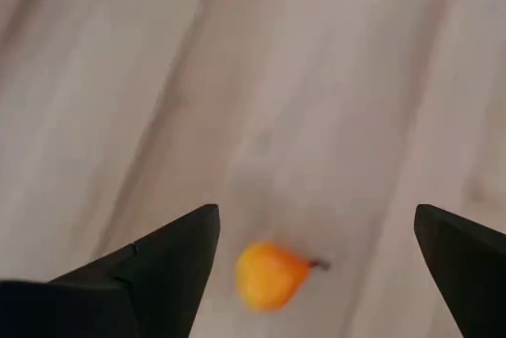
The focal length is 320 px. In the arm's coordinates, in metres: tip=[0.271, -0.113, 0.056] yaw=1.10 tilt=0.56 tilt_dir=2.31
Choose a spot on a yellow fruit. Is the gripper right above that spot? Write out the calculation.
Yellow fruit: pixel (272, 270)
Going straight down, the gripper lands at: (286, 220)
Offset right in the image ~ -0.010 m
Offset up in the image ~ -0.022 m
Image right, in the arm's axes = (cos(yaw), sin(yaw)) = (cos(1.10), sin(1.10)) = (0.454, 0.891)
Image up, in the arm's axes = (-sin(yaw), cos(yaw)) = (-0.891, 0.454)
Move = offset right * image right + offset up * image up = -0.010 * (0.454, 0.891) + (-0.022) * (-0.891, 0.454) = (0.015, -0.019) m
Target = tip + move = (0.271, -0.113) + (0.015, -0.019) = (0.286, -0.132) m
Distance to move = sqrt(0.015**2 + (-0.019)**2) = 0.024 m
Lined up (within 0.02 m)? 0.024 >= 0.02, so no
